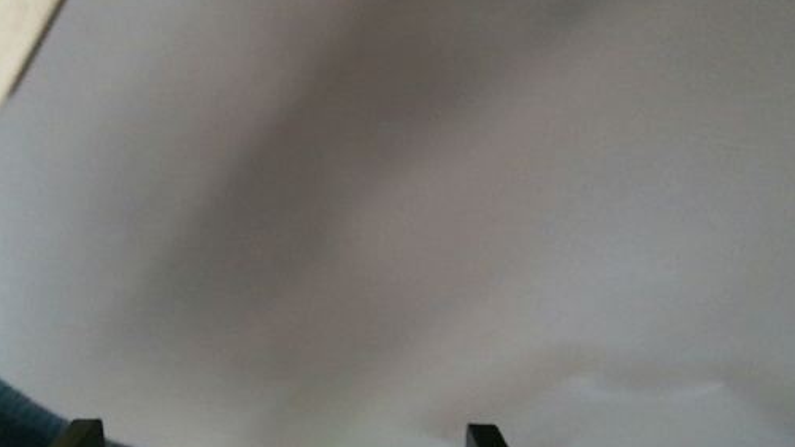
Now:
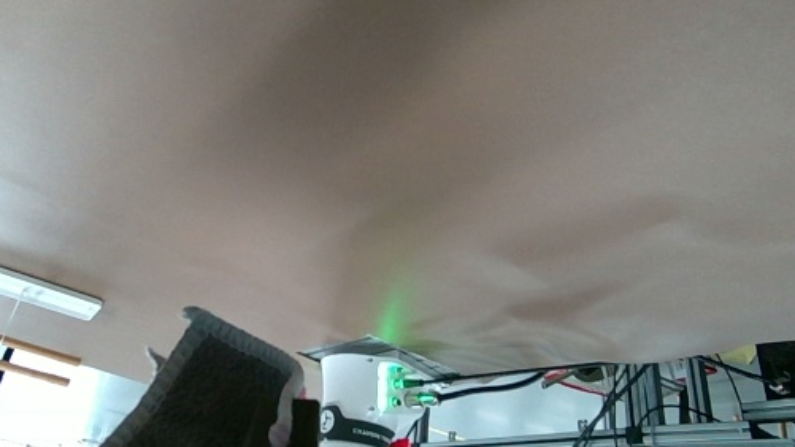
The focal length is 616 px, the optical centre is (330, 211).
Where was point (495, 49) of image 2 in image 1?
[384, 216]
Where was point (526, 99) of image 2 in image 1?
[419, 261]
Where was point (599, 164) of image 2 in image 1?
[499, 321]
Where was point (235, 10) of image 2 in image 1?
[136, 191]
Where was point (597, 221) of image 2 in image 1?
[510, 381]
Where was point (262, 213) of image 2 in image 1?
[173, 402]
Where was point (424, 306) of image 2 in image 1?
out of view
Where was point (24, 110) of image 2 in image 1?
out of view
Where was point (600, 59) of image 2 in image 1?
[479, 219]
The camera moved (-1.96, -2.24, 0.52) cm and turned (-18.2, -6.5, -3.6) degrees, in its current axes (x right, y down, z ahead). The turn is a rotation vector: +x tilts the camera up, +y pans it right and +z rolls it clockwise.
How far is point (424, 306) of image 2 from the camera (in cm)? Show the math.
In image 1: out of view, so can't triangulate
Depth by eye ≈ 83.1 cm
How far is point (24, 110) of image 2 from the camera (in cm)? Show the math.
In image 1: out of view, so can't triangulate
Depth by eye ≈ 57.2 cm
